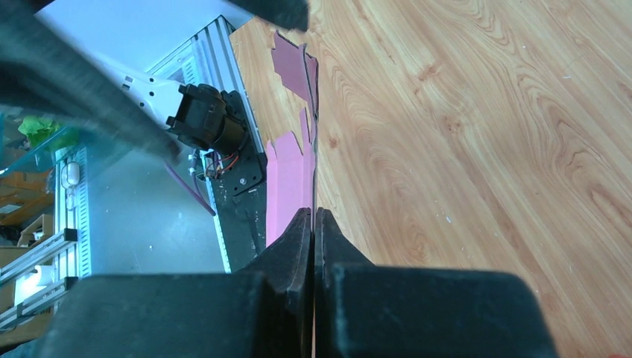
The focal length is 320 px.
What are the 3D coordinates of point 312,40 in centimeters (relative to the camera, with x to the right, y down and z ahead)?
(0.0, -24.2, 56.5)

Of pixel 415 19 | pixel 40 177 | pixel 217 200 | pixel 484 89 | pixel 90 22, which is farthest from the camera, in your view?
pixel 40 177

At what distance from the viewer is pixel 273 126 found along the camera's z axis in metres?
0.554

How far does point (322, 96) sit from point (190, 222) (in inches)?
12.80

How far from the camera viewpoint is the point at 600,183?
34.0cm

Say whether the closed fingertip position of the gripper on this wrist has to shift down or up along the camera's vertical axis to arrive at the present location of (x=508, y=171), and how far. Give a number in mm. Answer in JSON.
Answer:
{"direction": "up", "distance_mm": 24}

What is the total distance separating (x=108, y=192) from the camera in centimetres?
71.1

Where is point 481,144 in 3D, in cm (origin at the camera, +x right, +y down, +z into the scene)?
(21.3, -4.1, 40.1)

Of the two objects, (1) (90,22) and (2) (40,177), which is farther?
(2) (40,177)

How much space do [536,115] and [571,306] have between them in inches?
8.42

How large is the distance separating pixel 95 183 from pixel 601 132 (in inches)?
36.02

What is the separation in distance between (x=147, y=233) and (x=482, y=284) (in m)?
0.690

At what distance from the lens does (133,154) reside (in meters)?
0.705

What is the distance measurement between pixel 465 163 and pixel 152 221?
56.5 cm

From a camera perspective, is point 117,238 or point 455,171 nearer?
point 455,171

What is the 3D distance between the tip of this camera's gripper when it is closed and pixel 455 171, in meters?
0.320

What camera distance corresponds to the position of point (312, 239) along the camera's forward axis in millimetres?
102

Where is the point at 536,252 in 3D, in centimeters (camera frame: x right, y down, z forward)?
(24.7, 8.3, 34.9)

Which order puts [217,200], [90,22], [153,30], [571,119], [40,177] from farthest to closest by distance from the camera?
[40,177] → [153,30] → [90,22] → [217,200] → [571,119]

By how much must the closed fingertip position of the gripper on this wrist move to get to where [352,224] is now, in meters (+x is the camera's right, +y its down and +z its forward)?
(0.062, 0.049, 0.300)

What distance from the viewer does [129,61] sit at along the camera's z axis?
0.704 m

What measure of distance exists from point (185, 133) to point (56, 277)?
0.561m

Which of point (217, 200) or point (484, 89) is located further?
point (217, 200)

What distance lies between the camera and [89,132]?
803mm

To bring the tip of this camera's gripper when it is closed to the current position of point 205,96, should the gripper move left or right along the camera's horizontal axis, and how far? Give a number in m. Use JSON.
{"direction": "left", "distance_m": 0.146}

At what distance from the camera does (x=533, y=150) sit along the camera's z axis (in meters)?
0.374

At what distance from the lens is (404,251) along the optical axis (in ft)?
1.348
